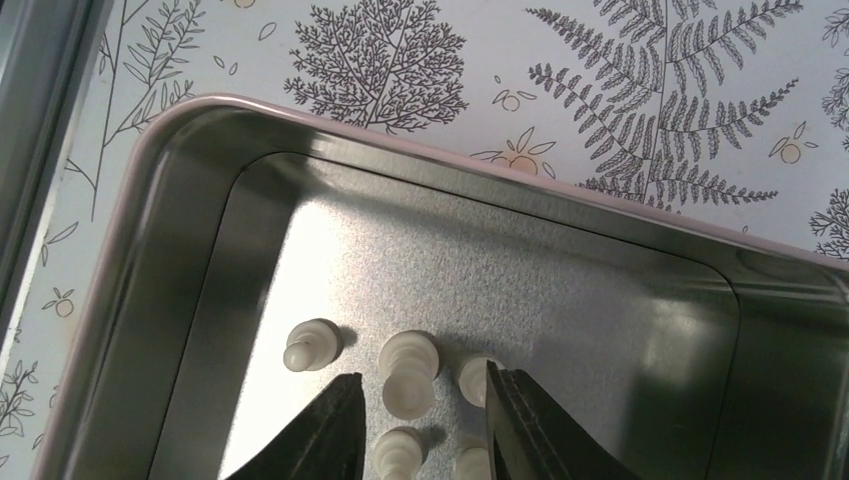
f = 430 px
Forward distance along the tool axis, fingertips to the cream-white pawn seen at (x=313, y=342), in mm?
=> 32 mm.
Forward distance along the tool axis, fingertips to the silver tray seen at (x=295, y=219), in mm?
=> 60 mm.
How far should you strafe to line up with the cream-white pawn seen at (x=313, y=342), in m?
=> Left: 0.037 m.
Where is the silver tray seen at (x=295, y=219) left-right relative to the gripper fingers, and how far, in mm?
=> Left: 47 mm.
